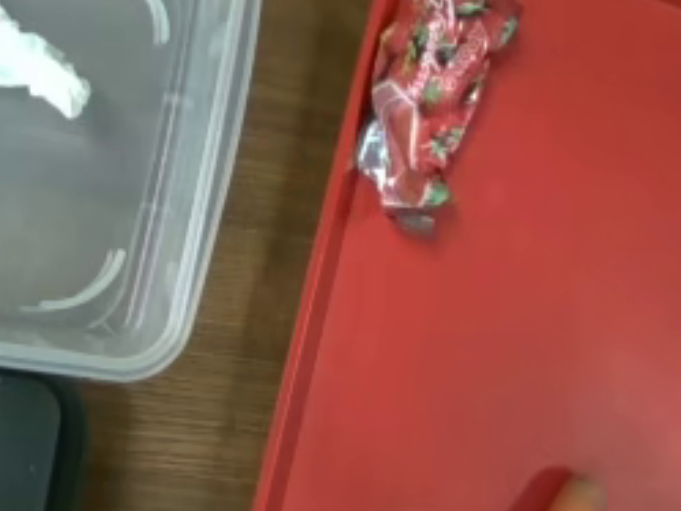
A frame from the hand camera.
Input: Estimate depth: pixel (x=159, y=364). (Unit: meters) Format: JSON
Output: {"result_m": 0.262}
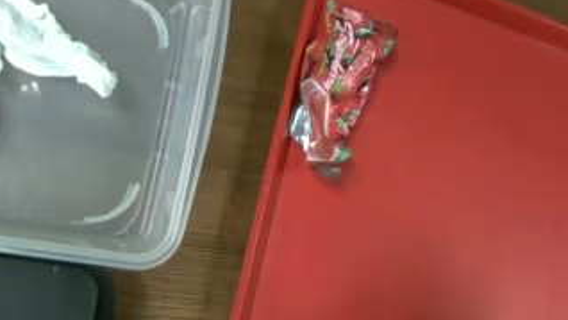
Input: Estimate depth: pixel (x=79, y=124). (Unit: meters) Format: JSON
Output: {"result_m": 0.353}
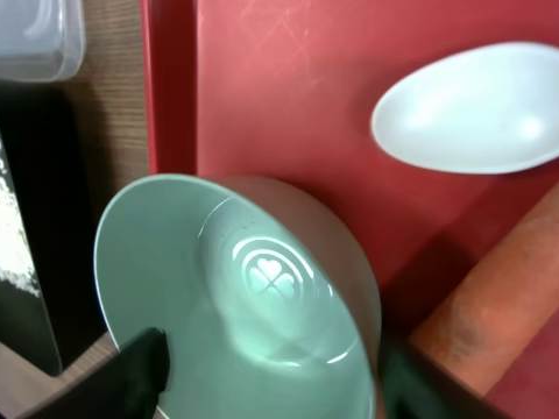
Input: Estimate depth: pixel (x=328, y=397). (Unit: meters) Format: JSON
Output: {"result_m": 0.153}
